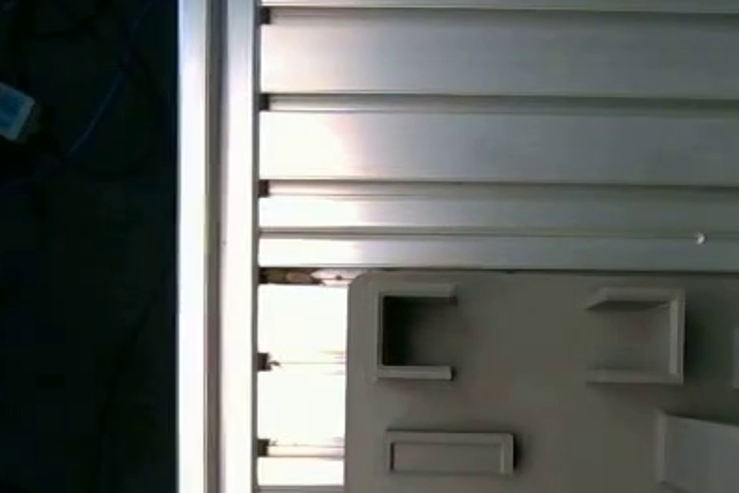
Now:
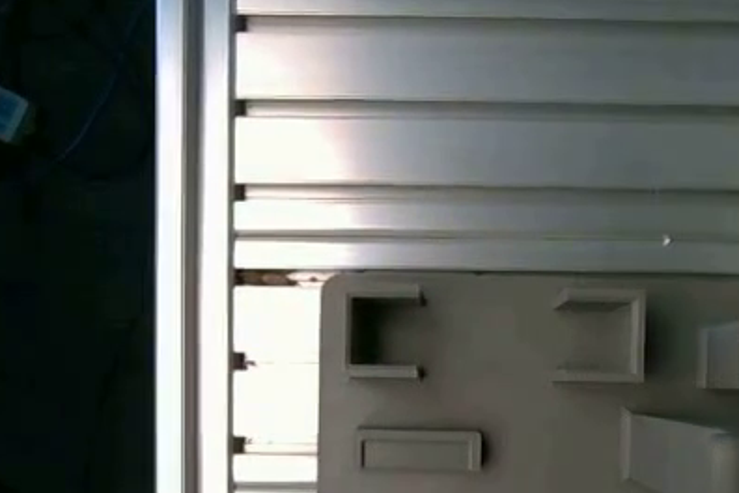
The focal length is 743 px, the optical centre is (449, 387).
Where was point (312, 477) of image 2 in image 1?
[339, 480]
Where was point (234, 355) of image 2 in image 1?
[258, 356]
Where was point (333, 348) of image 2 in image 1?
[363, 348]
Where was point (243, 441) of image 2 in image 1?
[267, 443]
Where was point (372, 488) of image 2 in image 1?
[401, 491]
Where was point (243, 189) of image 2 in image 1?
[267, 185]
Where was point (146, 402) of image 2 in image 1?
[153, 402]
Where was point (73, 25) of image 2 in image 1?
[79, 22]
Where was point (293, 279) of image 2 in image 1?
[318, 277]
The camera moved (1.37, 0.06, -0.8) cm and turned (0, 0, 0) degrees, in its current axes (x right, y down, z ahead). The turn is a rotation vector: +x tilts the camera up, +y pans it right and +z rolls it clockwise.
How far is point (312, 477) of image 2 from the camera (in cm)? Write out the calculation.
Match in image 1: (339, 480)
Lens distortion: small
With the camera's turn undone = (339, 480) rotated by (0, 0, 0) degrees = (339, 480)
Disparity in x = 339 - 312 = 27 px
Pixels from centre = 339 - 449 = -110 px
Depth = (focal length * move right - pixels from centre * move ahead) / disparity = (743 * 1.37 - (-110) * (-0.8)) / 27 = (1017.91 - 88) / 27 = 929.91 / 27 = 34.4 cm
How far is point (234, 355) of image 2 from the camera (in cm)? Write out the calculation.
Match in image 1: (258, 356)
Lens distortion: small
With the camera's turn undone = (258, 356) rotated by (0, 0, 0) degrees = (258, 356)
Disparity in x = 258 - 234 = 24 px
Pixels from centre = 258 - 449 = -191 px
Depth = (focal length * move right - pixels from centre * move ahead) / disparity = (743 * 1.37 - (-191) * (-0.8)) / 24 = (1017.91 - 152.8) / 24 = 865.11 / 24 = 36.0 cm
